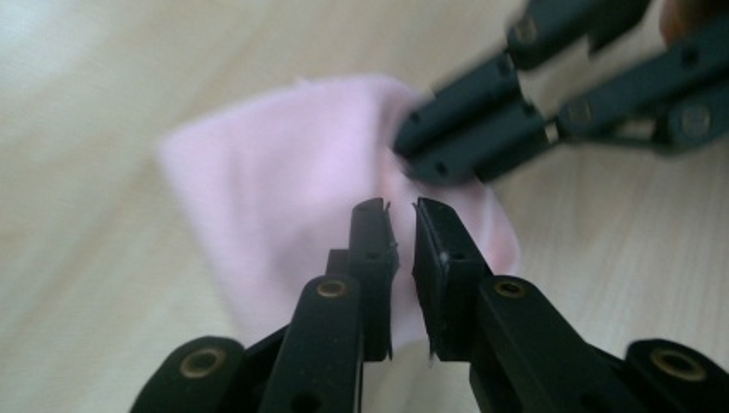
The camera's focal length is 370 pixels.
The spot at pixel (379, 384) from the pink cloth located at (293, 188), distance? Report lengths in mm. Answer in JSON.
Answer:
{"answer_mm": 67}
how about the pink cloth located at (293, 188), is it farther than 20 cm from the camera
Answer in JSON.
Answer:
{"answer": false}
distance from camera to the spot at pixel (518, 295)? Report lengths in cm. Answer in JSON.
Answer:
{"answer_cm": 6.2}
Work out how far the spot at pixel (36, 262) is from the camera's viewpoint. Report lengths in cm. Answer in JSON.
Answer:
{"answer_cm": 11.4}
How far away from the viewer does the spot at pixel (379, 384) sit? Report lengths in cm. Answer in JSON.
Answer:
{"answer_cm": 11.7}
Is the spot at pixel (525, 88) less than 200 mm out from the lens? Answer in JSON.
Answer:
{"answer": true}
